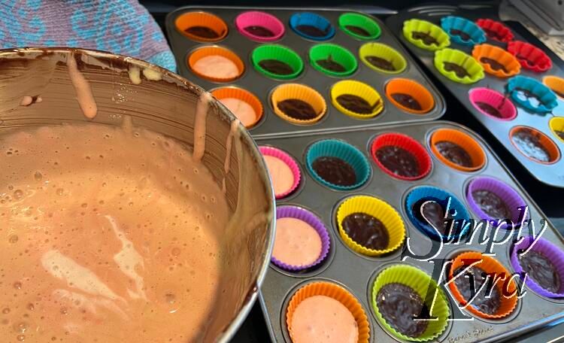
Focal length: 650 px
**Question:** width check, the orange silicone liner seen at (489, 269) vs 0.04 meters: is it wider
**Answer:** Yes

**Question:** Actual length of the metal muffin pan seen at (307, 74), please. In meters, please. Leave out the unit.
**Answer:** 0.335

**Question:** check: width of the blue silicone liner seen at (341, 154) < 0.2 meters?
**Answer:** Yes

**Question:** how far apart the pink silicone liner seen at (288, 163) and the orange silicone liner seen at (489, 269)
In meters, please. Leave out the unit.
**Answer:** 0.227

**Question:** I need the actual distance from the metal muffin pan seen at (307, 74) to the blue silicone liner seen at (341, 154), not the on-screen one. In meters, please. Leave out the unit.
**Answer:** 0.123

